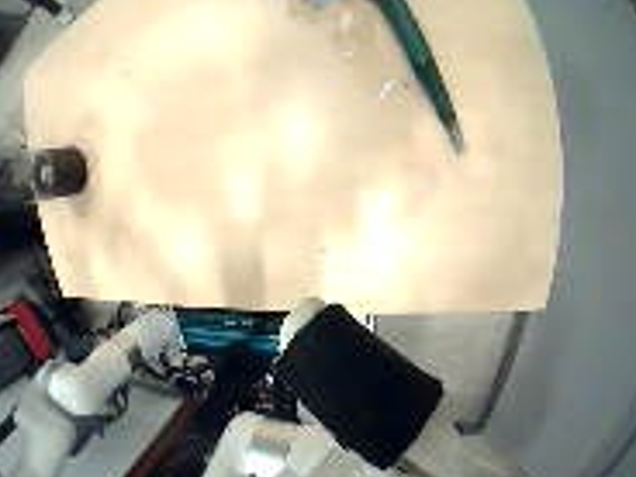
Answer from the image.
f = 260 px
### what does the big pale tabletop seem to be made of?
light-coloured wood

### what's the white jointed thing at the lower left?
it looks like part of a white robot arm.

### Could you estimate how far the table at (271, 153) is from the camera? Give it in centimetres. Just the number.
39.2

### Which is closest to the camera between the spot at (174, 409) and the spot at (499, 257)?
spot at (499, 257)

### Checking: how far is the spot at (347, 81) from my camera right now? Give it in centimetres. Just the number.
35.3

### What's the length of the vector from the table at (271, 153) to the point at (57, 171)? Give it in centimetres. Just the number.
45.6

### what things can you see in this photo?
there's a pale tabletop, a long green pointed object, a dark cylindrical thing, white robot arm parts, a black boxy shape and a grey floor.

